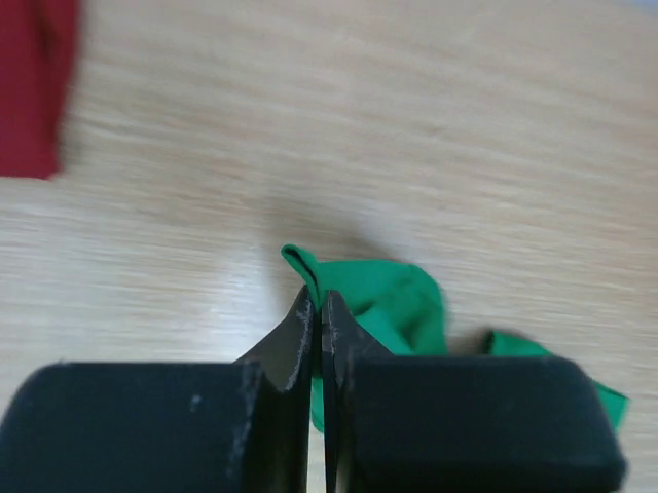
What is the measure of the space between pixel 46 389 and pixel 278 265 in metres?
0.329

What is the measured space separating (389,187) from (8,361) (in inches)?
13.66

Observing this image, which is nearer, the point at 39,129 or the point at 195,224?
the point at 39,129

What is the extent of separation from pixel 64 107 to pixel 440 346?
37.0cm

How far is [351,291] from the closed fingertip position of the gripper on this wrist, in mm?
205

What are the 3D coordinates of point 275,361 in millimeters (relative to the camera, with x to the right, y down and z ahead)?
(-11, 22, 81)

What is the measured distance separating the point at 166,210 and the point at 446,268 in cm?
26.6

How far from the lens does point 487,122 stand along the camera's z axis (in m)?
0.397

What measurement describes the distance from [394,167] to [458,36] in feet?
0.462

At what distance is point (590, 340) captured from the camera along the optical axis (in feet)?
1.513

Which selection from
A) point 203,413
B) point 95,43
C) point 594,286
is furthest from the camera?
point 594,286

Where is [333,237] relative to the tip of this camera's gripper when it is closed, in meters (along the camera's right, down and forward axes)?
(0.007, -0.028, 0.220)

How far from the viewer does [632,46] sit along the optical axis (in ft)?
1.416

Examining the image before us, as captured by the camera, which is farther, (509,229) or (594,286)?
(594,286)

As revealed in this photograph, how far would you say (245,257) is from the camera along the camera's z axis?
0.352 meters

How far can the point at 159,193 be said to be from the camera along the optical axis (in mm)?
329

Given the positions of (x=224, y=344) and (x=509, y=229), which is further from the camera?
(x=509, y=229)

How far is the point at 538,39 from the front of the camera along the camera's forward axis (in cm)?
40.2

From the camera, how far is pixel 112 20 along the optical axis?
0.308 meters

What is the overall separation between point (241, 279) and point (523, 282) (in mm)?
294

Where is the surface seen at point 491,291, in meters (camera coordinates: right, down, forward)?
(0.169, 0.044, 0.419)

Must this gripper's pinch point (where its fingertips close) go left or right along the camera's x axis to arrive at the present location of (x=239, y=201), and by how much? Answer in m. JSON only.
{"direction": "left", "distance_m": 0.074}

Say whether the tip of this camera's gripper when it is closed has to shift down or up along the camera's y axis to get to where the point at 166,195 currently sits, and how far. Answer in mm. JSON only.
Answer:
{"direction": "up", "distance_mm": 62}

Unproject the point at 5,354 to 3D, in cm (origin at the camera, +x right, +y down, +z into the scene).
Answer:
(-25.5, 8.3, 31.3)

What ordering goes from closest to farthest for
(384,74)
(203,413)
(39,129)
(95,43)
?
(203,413) → (39,129) → (95,43) → (384,74)

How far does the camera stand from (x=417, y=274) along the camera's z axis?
380 mm

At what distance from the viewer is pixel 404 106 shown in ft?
1.225
